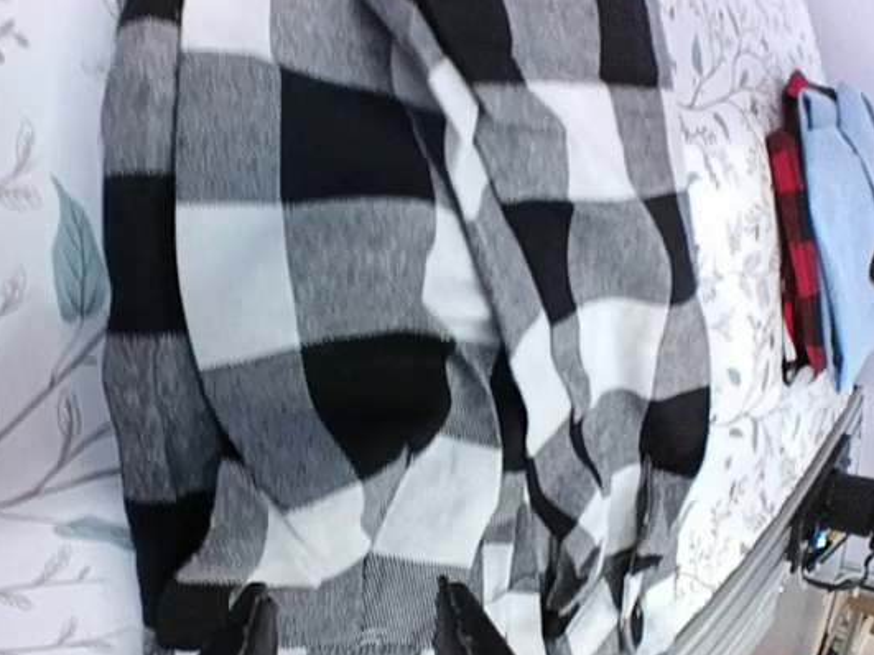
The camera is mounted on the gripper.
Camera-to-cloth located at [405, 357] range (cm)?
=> about 13.8 cm
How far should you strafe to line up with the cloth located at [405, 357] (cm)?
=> right: 1.2 cm
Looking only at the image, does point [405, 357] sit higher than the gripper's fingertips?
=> yes
